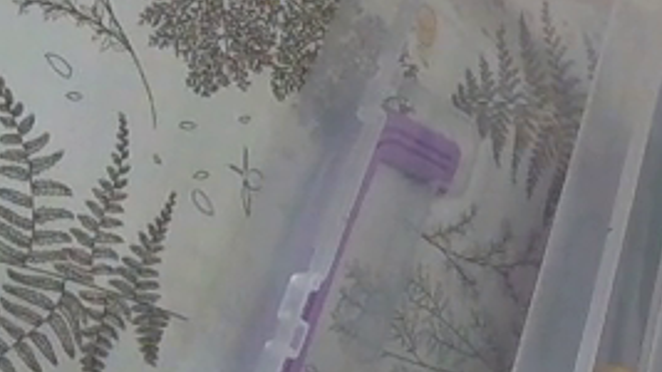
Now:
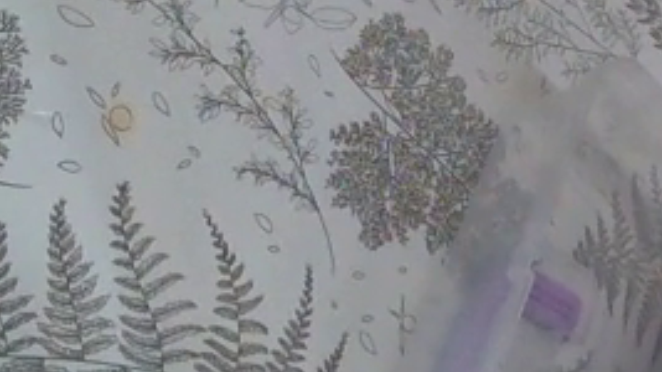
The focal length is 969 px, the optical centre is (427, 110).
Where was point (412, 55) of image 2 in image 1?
out of view
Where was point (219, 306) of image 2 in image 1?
[3, 165]
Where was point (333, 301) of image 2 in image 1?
[156, 156]
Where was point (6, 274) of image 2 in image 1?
out of view
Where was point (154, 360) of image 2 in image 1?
out of view
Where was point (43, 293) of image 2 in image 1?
out of view
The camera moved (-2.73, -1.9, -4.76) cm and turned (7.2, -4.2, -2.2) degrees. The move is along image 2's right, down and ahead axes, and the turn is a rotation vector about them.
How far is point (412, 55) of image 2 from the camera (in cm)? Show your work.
Match in image 1: out of view, so can't triangulate
Depth ≈ 37.6 cm
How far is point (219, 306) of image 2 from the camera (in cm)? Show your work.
Match in image 1: (3, 165)
Lens distortion: small
Corrected for the turn = (3, 165) rotated by (-7.2, 4.2, 2.2) degrees = (76, 270)
Parallax in x = 76 − 219 = -143 px
Pixels from centre = 76 − 427 = -351 px
Depth = (focal length × move right − pixels from centre × move ahead) ÷ parallax = (969 × (-2.73) − (-351) × (-4.76)) ÷ (-143) = (-2645.37 − 1670.76) ÷ (-143) = -4316.13 ÷ (-143) = 30.2 cm
